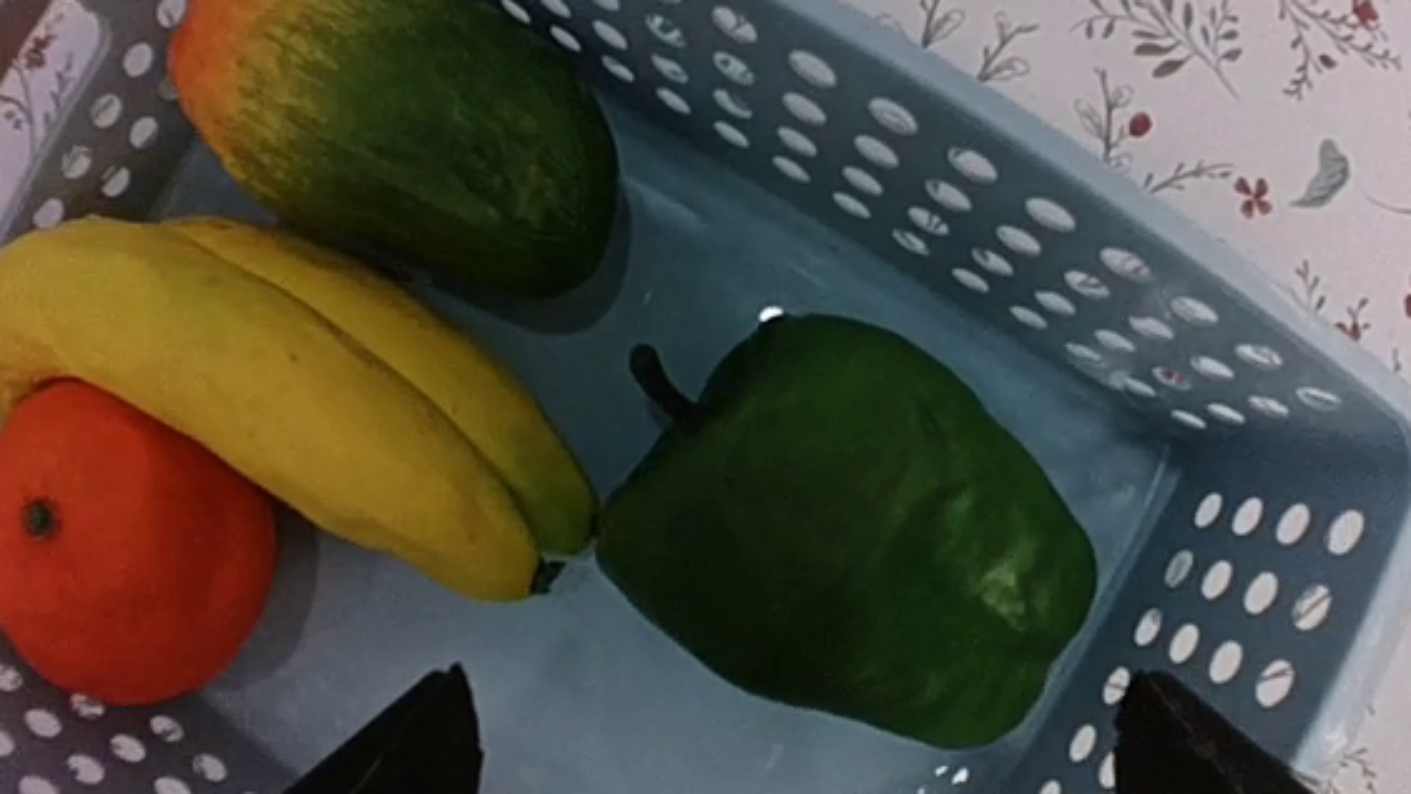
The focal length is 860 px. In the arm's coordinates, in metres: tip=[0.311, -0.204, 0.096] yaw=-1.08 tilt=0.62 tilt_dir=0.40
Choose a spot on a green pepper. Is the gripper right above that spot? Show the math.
Green pepper: at (834, 528)
Where the gripper would land: (786, 663)
Gap right in the picture ≈ 0.007 m
Gap up in the picture ≈ 0.021 m
Picture right, in the arm's axes = (cos(yaw), sin(yaw)) = (cos(-1.08), sin(-1.08)) = (0.471, -0.882)
Picture up, in the arm's axes = (-sin(yaw), cos(yaw)) = (0.882, 0.471)
Move = gap right × picture right + gap up × picture up = 0.007 × (0.471, -0.882) + 0.021 × (0.882, 0.471) = (0.022, 0.004) m
Target = tip + move = (0.311, -0.204) + (0.022, 0.004) = (0.333, -0.200) m
Distance to move = √(0.022² + 0.004²) = 0.022 m
Lined up (within 0.02 m)? 0.022 ≥ 0.02, so no
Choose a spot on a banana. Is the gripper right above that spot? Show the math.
Banana: at (119, 305)
Where the gripper would land: (786, 663)
Gap right in the picture ≈ -0.122 m
Gap up in the picture ≈ 0.054 m
Picture right, in the arm's axes = (cos(yaw), sin(yaw)) = (cos(-1.08), sin(-1.08)) = (0.471, -0.882)
Picture up, in the arm's axes = (-sin(yaw), cos(yaw)) = (0.882, 0.471)
Move = gap right × picture right + gap up × picture up = -0.122 × (0.471, -0.882) + 0.054 × (0.882, 0.471) = (-0.010, 0.133) m
Target = tip + move = (0.311, -0.204) + (-0.010, 0.133) = (0.301, -0.071) m
Distance to move = √((-0.010)² + 0.133²) = 0.133 m
Lined up (within 0.02 m)? 0.133 ≥ 0.02, so no
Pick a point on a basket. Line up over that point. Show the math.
Basket: at (1246, 468)
Where the gripper would land: (786, 663)
Gap right in the picture ≈ 0.099 m
Gap up in the picture ≈ 0.026 m
Picture right, in the arm's axes = (cos(yaw), sin(yaw)) = (cos(-1.08), sin(-1.08)) = (0.471, -0.882)
Picture up, in the arm's axes = (-sin(yaw), cos(yaw)) = (0.882, 0.471)
Move = gap right × picture right + gap up × picture up = 0.099 × (0.471, -0.882) + 0.026 × (0.882, 0.471) = (0.070, -0.075) m
Target = tip + move = (0.311, -0.204) + (0.070, -0.075) = (0.381, -0.279) m
Distance to move = √(0.070² + (-0.075)²) = 0.103 m
Already lined up (within 0.02 m)? 0.103 ≥ 0.02, so no
